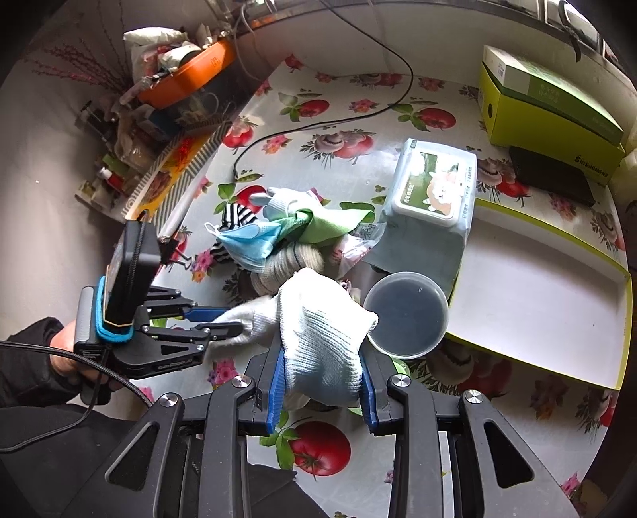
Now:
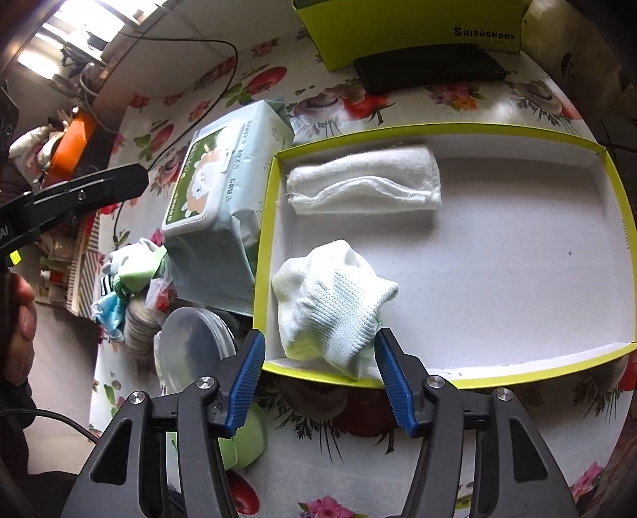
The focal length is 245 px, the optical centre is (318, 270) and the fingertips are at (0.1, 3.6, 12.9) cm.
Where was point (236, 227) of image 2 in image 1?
[465, 237]
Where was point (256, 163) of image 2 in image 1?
[472, 200]
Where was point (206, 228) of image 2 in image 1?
[445, 226]
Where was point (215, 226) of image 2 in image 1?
[452, 229]
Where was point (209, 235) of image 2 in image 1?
[443, 232]
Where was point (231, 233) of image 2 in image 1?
[462, 240]
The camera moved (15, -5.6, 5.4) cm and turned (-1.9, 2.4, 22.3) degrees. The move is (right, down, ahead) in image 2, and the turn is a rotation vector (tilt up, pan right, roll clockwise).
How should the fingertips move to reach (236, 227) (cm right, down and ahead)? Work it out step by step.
Match in image 1: (465, 237)
Lens distortion: too large to triangulate
Estimated depth ~ 13.8 cm
Right of the camera ~ -4.9 cm
Down from the camera ~ -2.6 cm
Offset = (right, down, depth) - fingertips = (-4.9, -2.6, 13.8) - (0.1, 3.6, 12.9) = (-5.0, -6.2, 0.9) cm
Would the fingertips close on that exact spot? no
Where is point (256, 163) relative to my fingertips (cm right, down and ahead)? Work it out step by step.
Match in image 1: (472, 200)
Lens distortion: too large to triangulate
Estimated depth ~ 15.2 cm
Right of the camera ~ -4.2 cm
Down from the camera ~ -7.3 cm
Offset = (right, down, depth) - fingertips = (-4.2, -7.3, 15.2) - (0.1, 3.6, 12.9) = (-4.3, -10.9, 2.3) cm
Would the fingertips close on that exact spot? no
